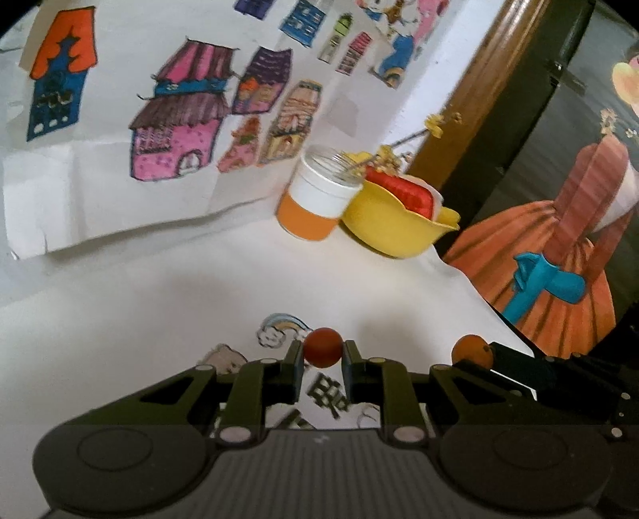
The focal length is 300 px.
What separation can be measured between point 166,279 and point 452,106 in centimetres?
54.1

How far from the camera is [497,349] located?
0.16 m

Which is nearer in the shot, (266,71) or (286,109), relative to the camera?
(266,71)

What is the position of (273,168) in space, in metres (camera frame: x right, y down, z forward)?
(-0.055, -0.122, 0.316)

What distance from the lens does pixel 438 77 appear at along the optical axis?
442 millimetres

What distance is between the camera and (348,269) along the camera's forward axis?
0.38 meters

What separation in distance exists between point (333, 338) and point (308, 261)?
20.1 centimetres

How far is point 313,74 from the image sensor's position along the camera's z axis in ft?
0.82

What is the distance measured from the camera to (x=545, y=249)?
0.62m

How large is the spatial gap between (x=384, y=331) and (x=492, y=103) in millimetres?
463

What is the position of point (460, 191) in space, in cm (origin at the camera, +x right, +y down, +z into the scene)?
(35.9, -22.2, 69.0)

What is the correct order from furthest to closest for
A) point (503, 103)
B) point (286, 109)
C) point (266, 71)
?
point (503, 103) > point (286, 109) > point (266, 71)

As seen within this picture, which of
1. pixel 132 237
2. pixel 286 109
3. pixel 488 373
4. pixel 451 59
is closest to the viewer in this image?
pixel 488 373

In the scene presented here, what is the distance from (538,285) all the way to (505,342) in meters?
0.37

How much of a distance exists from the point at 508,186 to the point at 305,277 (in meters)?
0.62

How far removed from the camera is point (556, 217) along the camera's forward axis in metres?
0.58

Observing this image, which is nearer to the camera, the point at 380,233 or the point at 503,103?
the point at 380,233

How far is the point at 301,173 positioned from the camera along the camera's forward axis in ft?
1.09

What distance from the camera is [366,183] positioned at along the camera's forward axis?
368 millimetres

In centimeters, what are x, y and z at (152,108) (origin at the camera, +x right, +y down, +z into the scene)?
(-11.3, -11.2, 15.0)

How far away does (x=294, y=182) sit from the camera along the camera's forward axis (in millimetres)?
345

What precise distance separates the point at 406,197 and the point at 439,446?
391 millimetres
